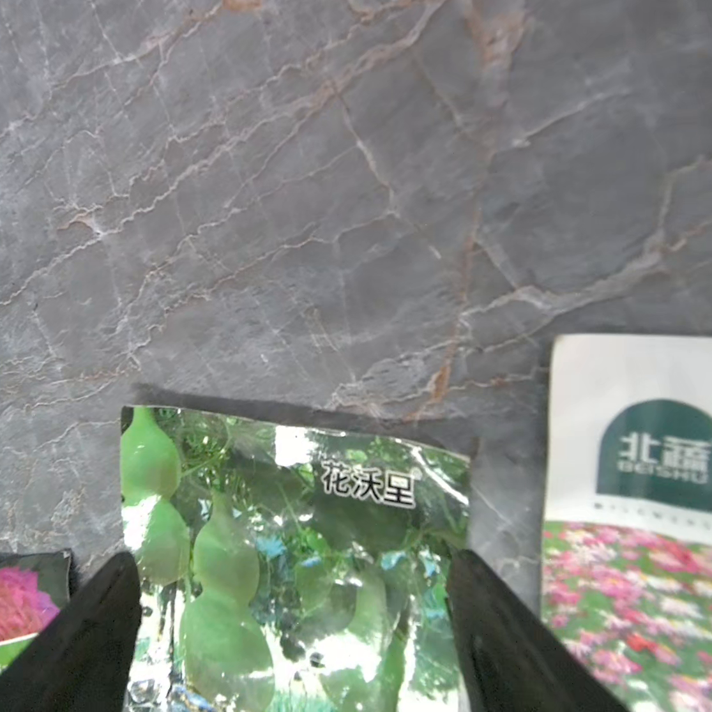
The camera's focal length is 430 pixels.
### Is the closest approach of the TCP's axis to the green-fruit packet within 2 centimeters?
(A) Yes
(B) No
(B) No

### How far away does the green-fruit packet sit from the point where this was shot?
(A) 13.6 centimeters
(B) 8.7 centimeters
(C) 5.6 centimeters
(D) 21.3 centimeters
(A) 13.6 centimeters

